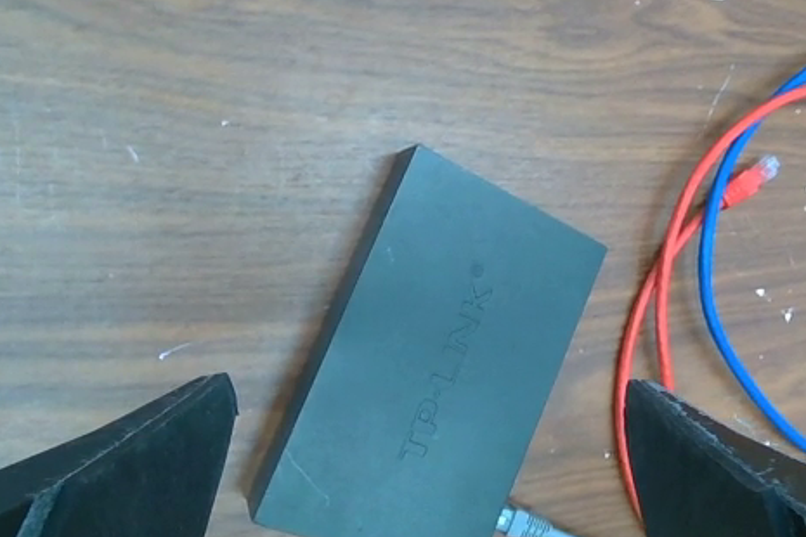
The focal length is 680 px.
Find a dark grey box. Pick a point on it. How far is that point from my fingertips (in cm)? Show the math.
Where the fingertips would meet: pixel (426, 392), depth: about 14.8 cm
Dark grey box: pixel (396, 452), depth: about 27.1 cm
Forward = object depth - fingertip depth = 27.1 - 14.8 = 12.3 cm
Right of the fingertips: about -1.9 cm
Down from the fingertips: about 4.5 cm
Distance = sqrt(forward^2 + right^2 + down^2) = sqrt(12.3^2 + (-1.9)^2 + 4.5^2) = 13.2 cm
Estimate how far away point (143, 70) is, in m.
0.252
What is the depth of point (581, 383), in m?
0.332
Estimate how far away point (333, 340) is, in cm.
26.0
